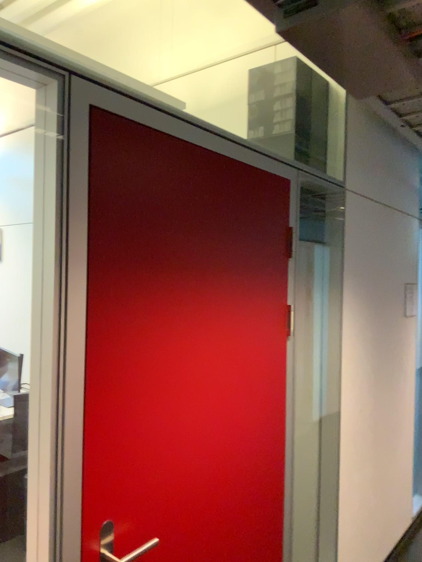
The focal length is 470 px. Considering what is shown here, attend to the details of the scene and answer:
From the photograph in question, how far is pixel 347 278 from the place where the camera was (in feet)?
7.50

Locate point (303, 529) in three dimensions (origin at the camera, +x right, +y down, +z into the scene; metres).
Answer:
(0.43, 1.16, 2.13)

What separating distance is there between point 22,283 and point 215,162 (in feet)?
10.7

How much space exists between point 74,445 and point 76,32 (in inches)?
125

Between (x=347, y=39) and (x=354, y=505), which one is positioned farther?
(x=354, y=505)

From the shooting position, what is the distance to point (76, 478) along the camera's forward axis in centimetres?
105

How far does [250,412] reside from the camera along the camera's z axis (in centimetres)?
161

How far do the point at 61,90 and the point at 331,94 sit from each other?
161 cm

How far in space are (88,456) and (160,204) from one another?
2.13 ft

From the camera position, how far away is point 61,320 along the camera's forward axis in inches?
39.9

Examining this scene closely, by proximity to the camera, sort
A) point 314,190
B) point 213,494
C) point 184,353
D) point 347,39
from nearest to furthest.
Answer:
point 347,39 < point 184,353 < point 213,494 < point 314,190

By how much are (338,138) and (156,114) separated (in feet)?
4.35

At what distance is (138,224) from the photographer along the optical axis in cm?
118

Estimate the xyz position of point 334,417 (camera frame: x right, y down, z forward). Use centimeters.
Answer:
(60, 68, 224)

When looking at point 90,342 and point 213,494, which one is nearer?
point 90,342

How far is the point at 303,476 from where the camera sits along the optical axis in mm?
2166

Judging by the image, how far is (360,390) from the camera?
2465mm

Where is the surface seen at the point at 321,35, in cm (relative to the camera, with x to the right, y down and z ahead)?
(24, -52, 102)

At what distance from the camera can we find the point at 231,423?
152 cm

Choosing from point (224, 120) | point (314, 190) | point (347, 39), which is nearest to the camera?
point (347, 39)

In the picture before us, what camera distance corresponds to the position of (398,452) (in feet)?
9.91

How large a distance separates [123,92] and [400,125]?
3.87 feet
